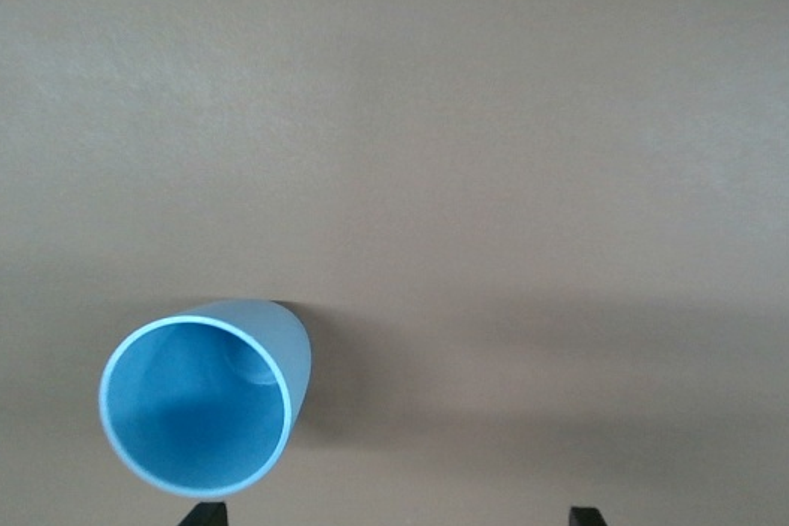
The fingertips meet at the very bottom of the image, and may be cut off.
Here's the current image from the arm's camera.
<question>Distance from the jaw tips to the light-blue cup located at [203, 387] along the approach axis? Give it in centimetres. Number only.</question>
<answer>15.4</answer>
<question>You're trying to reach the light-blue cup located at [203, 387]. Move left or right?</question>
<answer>left</answer>
